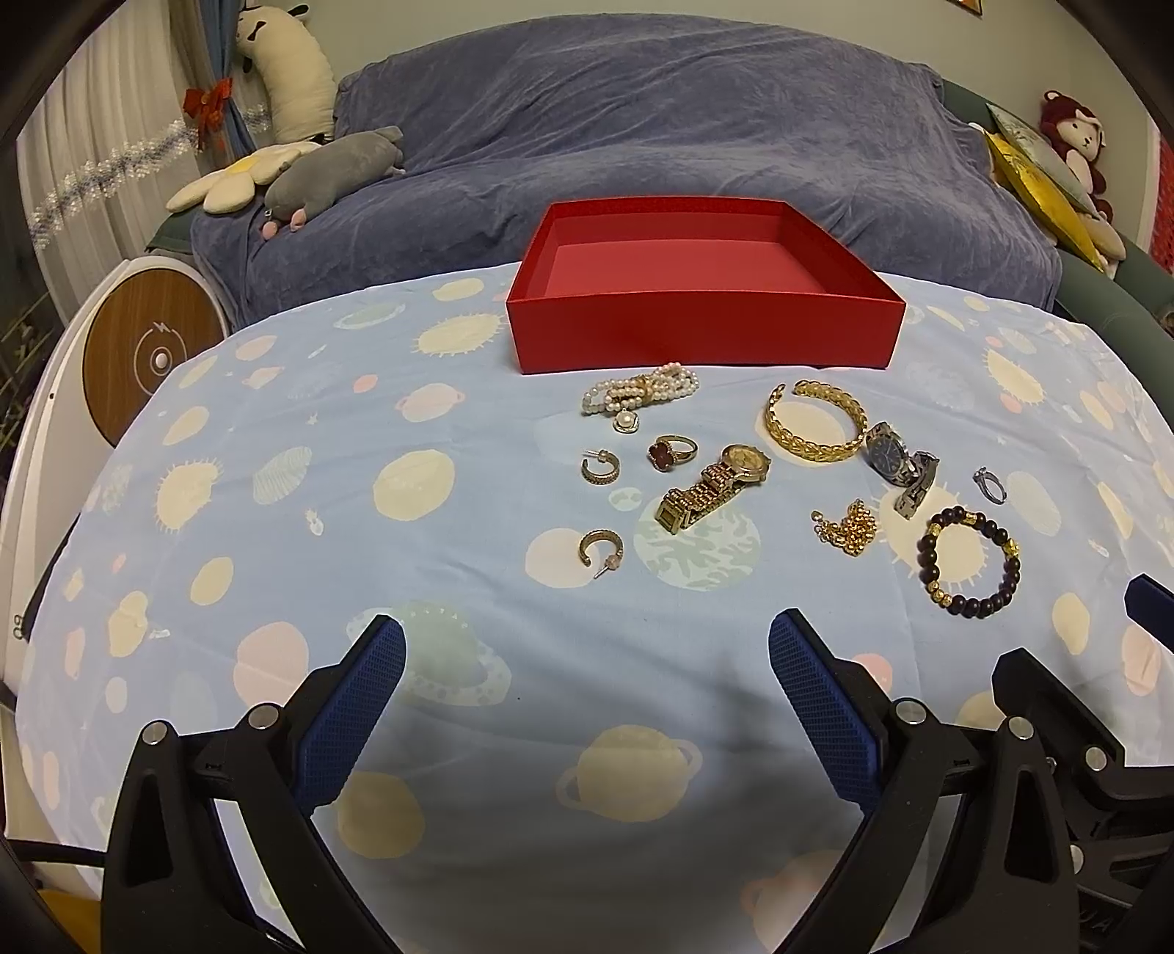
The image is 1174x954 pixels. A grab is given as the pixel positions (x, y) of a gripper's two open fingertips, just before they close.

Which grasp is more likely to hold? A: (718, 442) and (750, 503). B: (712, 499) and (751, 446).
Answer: A

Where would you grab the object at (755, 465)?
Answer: [[712, 440], [758, 504]]

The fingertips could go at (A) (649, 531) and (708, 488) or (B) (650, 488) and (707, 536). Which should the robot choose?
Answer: B

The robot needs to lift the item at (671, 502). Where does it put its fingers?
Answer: [[652, 486], [710, 534]]

